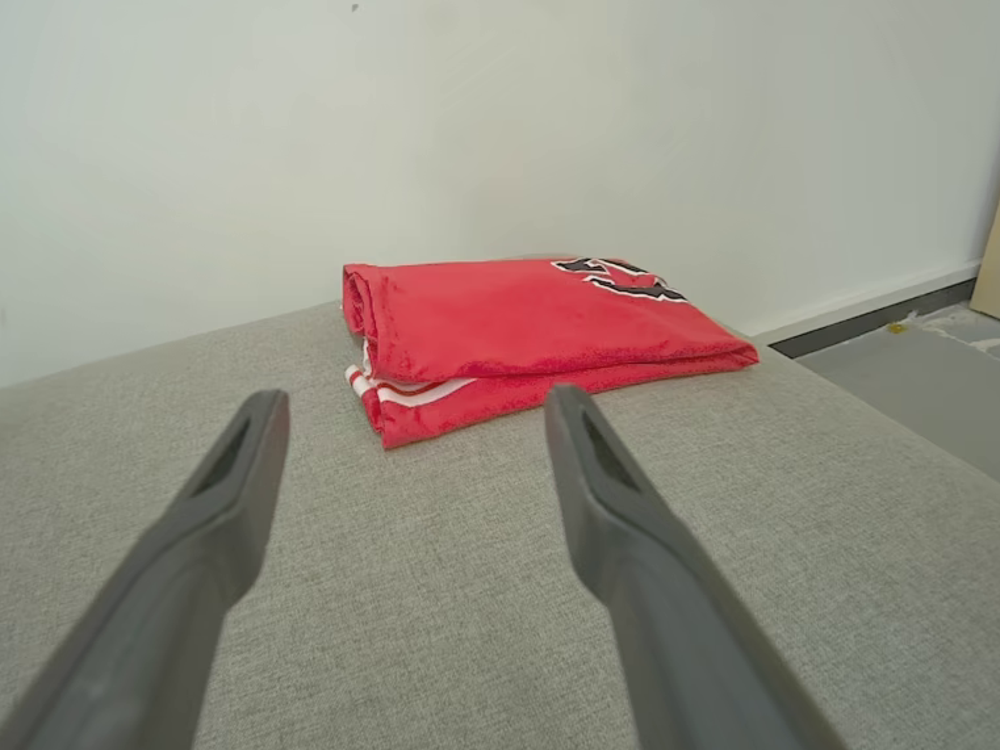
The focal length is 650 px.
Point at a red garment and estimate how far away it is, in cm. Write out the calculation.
Pixel: (482, 331)
Edge pixels: (366, 357), (751, 344)
Apparent size = √((751 − 366)² + (357 − 344)²) = 385 px
Actual size ≈ 20.5 cm
Depth = focal length × actual size ÷ apparent size = 650 × 20.5 ÷ 385 = 34.6 cm
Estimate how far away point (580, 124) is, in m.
0.687
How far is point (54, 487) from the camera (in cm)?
30.9
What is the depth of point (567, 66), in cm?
65.5
